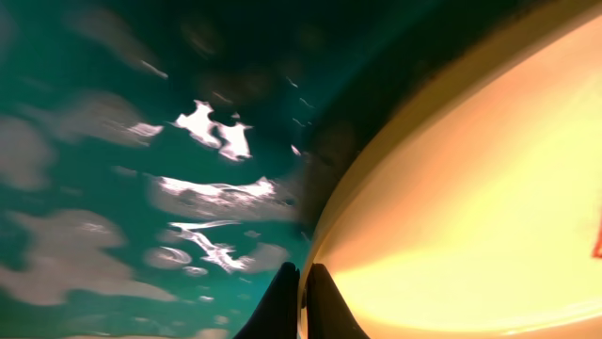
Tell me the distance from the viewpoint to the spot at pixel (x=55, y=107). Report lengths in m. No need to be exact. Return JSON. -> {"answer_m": 0.07}
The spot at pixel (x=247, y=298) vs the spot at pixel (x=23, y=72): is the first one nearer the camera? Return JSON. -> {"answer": false}
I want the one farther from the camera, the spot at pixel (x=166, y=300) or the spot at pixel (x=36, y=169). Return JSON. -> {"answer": "spot at pixel (x=166, y=300)"}
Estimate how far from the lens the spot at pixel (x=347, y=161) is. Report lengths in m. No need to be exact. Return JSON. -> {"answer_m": 0.08}
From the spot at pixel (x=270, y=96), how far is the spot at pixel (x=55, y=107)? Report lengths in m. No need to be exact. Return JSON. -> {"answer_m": 0.05}
